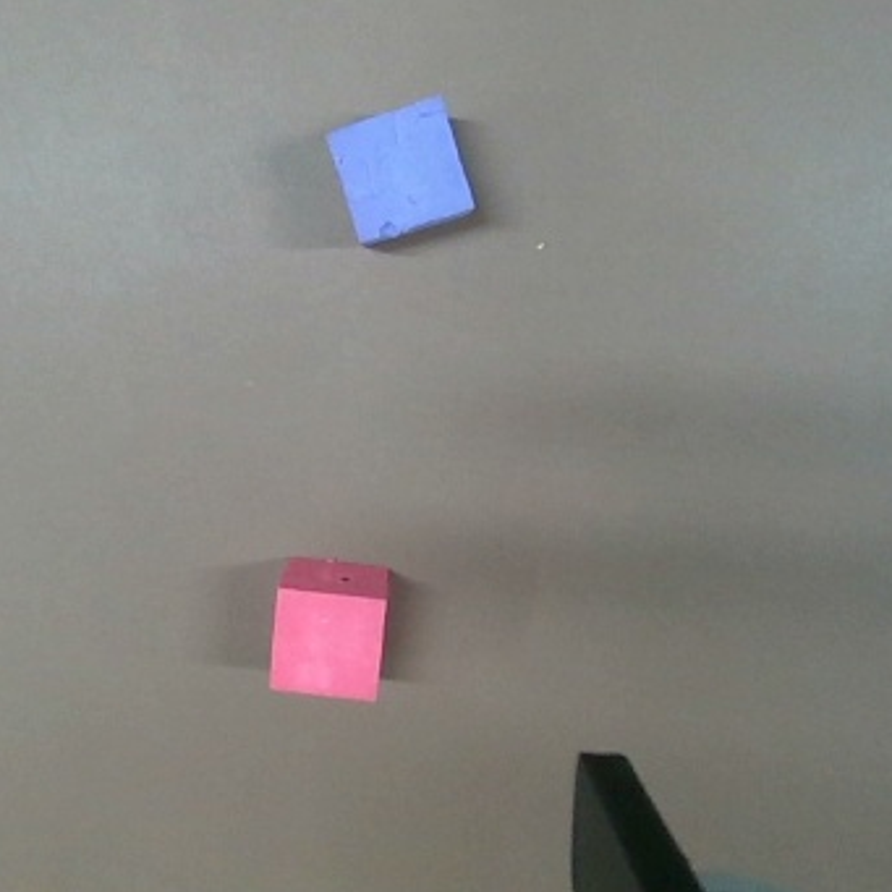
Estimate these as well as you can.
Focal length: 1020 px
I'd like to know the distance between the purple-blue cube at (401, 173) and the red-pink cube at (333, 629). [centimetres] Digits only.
24.3
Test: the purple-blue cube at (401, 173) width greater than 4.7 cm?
Yes
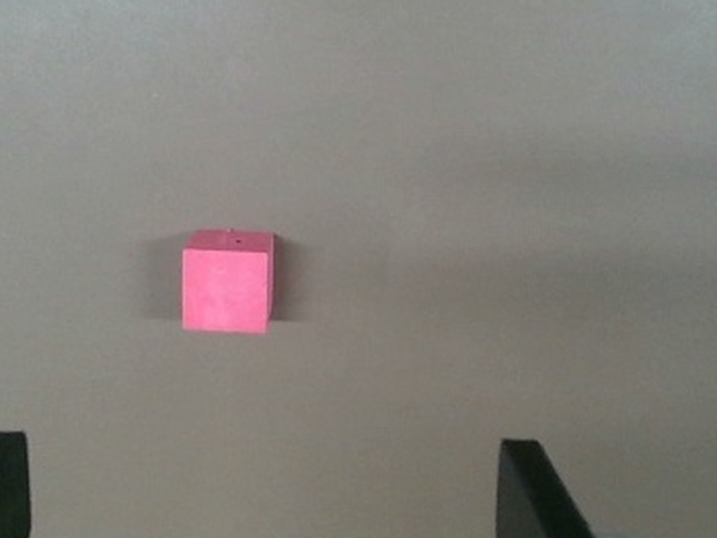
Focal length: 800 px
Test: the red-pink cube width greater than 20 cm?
No
